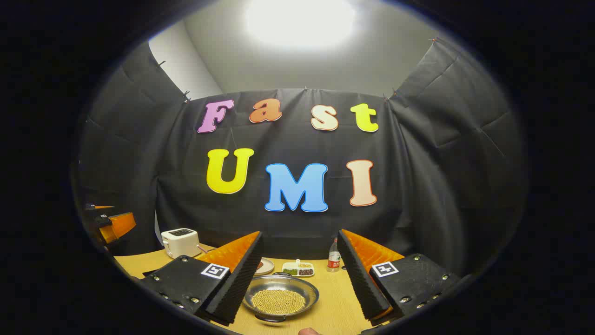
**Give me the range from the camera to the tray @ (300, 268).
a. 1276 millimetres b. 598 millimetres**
b

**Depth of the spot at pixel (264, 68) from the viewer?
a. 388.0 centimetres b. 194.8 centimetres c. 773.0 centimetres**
b

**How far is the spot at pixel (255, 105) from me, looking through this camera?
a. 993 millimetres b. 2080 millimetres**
a

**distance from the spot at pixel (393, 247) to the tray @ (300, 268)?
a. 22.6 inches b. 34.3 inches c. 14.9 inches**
a

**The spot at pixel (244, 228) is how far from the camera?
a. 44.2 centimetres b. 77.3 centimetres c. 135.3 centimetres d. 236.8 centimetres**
b

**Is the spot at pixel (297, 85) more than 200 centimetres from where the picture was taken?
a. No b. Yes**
b

